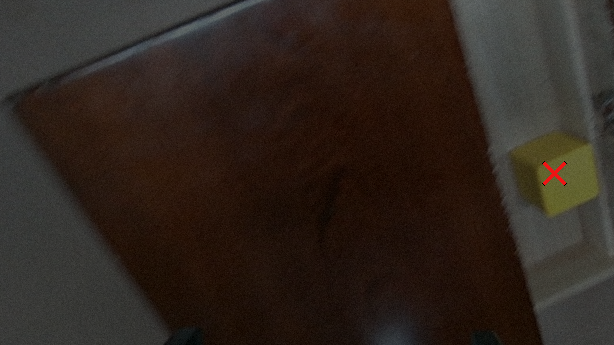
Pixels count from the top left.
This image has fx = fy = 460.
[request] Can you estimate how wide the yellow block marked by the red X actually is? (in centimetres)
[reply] Around 7 centimetres
